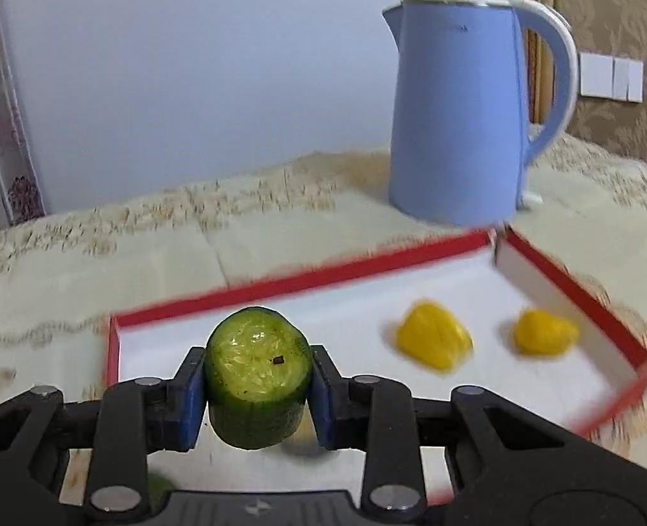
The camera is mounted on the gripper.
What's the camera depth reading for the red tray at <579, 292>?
315 mm
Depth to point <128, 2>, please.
918 mm
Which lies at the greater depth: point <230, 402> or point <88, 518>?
point <230, 402>
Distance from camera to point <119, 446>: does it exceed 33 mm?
yes
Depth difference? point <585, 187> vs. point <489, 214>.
82 mm
